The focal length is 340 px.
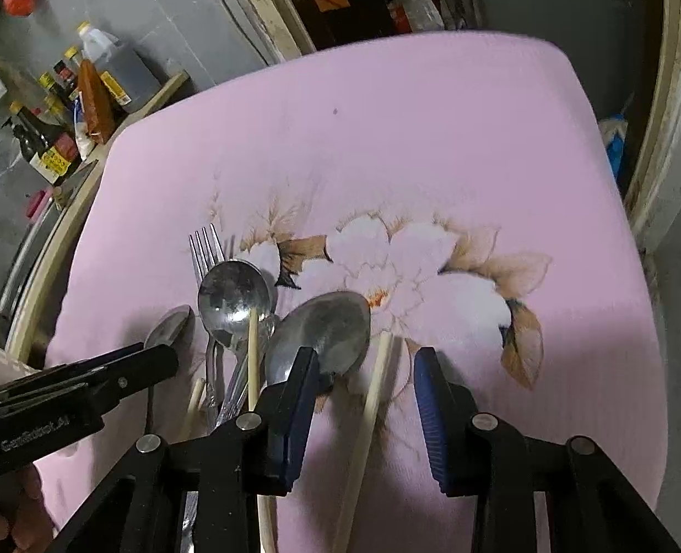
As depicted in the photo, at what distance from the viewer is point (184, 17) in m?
0.440

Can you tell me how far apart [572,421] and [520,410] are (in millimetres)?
20

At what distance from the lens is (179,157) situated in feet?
0.908

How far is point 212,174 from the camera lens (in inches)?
9.88

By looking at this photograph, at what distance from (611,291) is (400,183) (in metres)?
0.114

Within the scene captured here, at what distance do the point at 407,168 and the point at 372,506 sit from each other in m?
0.158

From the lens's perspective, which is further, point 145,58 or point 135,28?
point 145,58

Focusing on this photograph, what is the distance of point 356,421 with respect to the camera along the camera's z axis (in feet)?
0.395

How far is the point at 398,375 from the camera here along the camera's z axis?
4.82 inches

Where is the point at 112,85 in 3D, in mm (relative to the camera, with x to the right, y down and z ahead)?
(-467, -378, 483)

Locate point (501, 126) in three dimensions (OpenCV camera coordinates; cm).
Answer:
(8.7, -8.2, 15.6)

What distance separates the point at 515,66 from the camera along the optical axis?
17.1 centimetres

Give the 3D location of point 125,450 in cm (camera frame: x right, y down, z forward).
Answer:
(-13.5, 10.7, 15.8)

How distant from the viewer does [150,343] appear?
178 millimetres

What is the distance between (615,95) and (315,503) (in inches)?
46.01

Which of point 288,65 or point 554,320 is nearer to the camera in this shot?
point 554,320

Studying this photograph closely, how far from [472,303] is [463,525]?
8.3 centimetres

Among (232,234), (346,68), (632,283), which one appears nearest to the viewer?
(632,283)

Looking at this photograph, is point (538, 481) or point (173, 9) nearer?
point (538, 481)

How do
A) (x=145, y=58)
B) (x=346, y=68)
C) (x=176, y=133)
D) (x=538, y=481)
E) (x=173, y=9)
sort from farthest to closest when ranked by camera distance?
(x=145, y=58), (x=173, y=9), (x=176, y=133), (x=346, y=68), (x=538, y=481)

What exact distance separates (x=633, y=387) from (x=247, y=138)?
28.8 centimetres

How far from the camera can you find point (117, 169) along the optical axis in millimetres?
310

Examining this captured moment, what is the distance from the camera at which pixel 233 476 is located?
0.197ft
